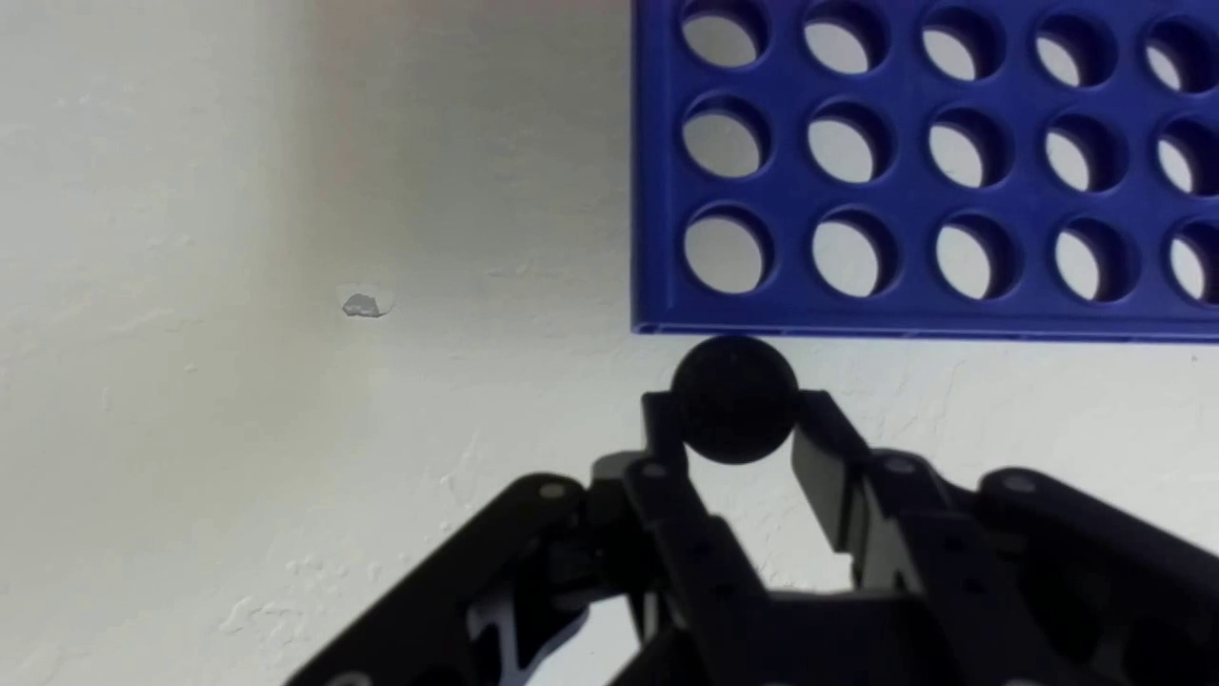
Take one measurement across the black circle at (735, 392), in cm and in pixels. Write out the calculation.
True size ~ 3.1 cm
Opposite edges: (720, 336), (754, 461)
Size in pixels = sqrt((754 - 720)**2 + (461 - 336)**2) = 130 px
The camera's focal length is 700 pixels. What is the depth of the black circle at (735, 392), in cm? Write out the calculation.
Distance from the camera = focal length * true size / size in pixels = 700 * 3.1 / 130 = 16.7 cm
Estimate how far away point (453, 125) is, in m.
0.268
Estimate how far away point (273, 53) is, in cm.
25.1
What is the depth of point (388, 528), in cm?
24.5
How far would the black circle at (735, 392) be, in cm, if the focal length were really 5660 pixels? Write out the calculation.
Distance from the camera = focal length * true size / size in pixels = 5660 * 3.1 / 130 = 135.0 cm
